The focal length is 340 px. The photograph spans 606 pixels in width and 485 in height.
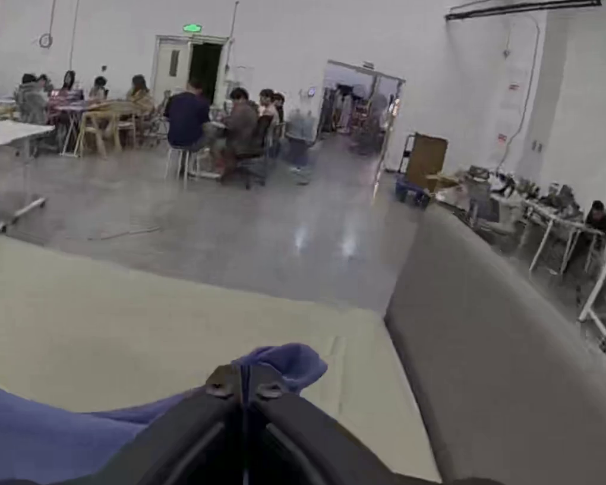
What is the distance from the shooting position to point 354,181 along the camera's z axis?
597.1 centimetres

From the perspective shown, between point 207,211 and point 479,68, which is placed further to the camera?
point 479,68

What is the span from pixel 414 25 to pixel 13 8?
352.00 inches

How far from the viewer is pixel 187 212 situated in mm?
3223

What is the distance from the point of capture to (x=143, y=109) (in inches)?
190.95

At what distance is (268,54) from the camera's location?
5883mm

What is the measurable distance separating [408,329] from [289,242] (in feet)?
6.718

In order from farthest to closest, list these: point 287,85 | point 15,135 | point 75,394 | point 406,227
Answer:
point 287,85 > point 406,227 > point 15,135 > point 75,394

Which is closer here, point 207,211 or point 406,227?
point 207,211

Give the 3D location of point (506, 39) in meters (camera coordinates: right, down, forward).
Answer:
(4.974, -4.505, 6.100)

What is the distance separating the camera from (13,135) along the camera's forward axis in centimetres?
182.2

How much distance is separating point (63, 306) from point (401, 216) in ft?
14.532

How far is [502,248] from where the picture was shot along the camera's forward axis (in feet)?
12.671

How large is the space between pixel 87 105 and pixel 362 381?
5029 mm

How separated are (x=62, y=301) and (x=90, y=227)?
1.772 m

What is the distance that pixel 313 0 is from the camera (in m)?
5.497

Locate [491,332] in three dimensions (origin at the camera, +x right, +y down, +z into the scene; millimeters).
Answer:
(496, 233, 785)

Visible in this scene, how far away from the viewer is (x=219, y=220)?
3.224 metres

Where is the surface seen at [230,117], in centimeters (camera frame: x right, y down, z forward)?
(-87.2, -155.9, 395.7)

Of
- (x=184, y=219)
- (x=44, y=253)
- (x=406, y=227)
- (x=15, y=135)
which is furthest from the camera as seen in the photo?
(x=406, y=227)

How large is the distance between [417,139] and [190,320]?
16.439 ft

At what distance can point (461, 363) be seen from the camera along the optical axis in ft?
2.869

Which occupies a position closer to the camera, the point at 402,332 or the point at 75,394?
the point at 75,394
